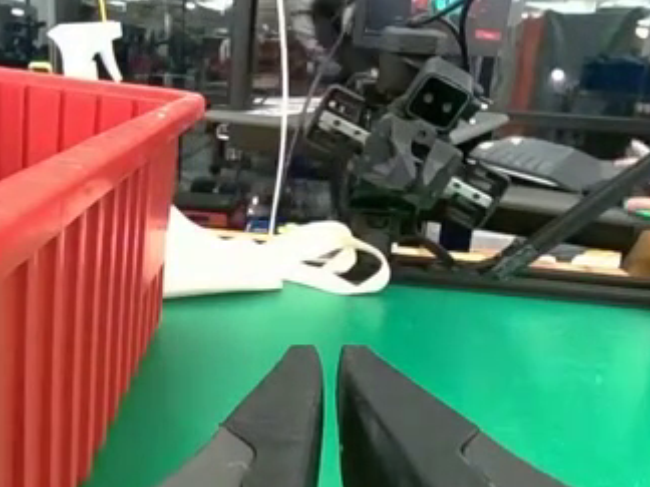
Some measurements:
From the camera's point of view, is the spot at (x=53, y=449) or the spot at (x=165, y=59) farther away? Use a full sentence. Checking the spot at (x=165, y=59) against the spot at (x=53, y=449), the farther from the camera turns out to be the spot at (x=165, y=59).
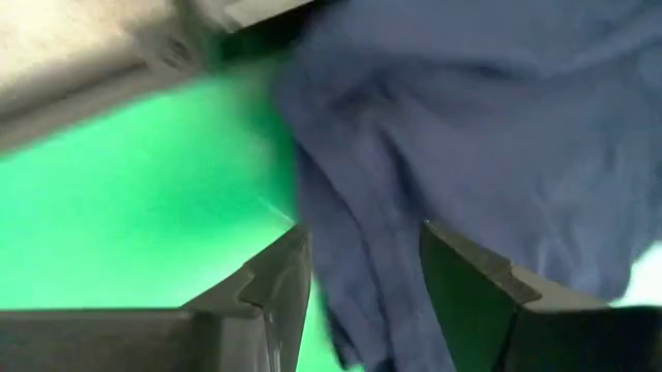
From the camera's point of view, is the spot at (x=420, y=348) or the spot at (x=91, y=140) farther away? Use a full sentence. Checking the spot at (x=91, y=140) against the spot at (x=420, y=348), the farther from the camera turns out to be the spot at (x=420, y=348).
